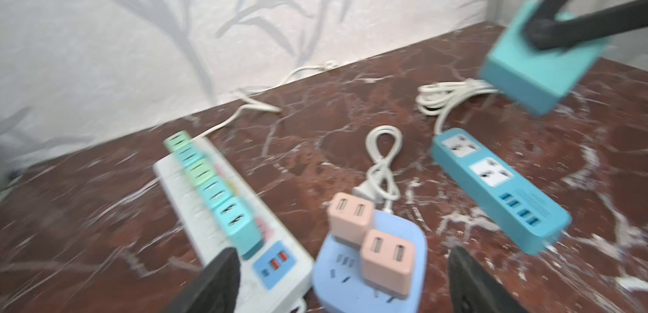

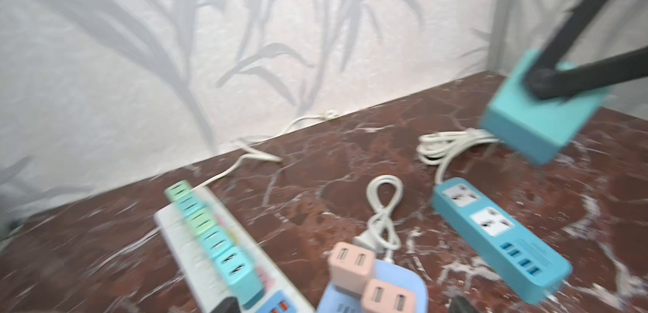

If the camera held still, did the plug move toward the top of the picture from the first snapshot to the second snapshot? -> no
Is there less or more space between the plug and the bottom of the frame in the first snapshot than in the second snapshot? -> more
